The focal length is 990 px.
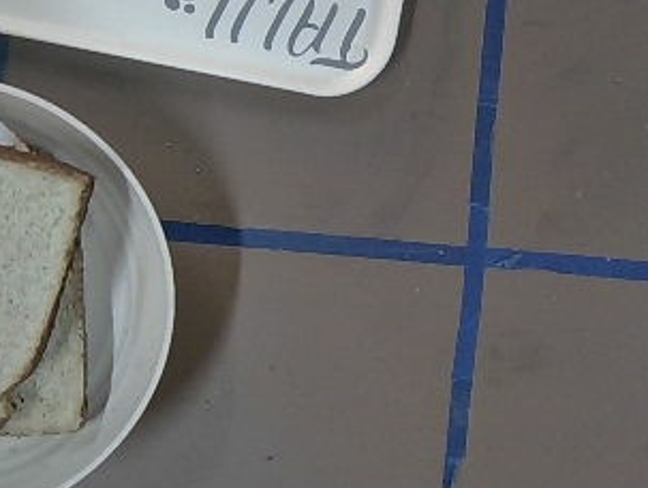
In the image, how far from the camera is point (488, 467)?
0.50 m

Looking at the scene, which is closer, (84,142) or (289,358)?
(84,142)

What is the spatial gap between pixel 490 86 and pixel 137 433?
0.25 metres

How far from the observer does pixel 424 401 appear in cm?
50.2

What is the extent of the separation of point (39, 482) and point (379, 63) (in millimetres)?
258

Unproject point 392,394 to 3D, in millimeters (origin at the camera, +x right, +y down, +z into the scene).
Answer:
(35, 75, 502)

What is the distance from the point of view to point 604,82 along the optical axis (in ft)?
1.60

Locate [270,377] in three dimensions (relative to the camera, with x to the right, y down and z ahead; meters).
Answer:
(-0.026, 0.067, 0.504)

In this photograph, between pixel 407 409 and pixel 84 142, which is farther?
pixel 407 409

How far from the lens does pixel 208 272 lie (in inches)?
19.76

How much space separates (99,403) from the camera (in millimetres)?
498

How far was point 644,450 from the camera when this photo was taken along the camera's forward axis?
1.641 feet

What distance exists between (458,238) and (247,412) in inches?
5.38

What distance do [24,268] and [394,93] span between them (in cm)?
19.2

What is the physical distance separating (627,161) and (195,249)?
0.724 feet

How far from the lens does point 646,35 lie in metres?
0.48

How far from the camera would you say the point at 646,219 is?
0.49 meters

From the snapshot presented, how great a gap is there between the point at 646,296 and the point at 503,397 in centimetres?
8.8

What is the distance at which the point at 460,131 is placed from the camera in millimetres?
491

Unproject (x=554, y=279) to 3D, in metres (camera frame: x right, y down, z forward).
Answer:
(0.116, 0.018, 0.495)
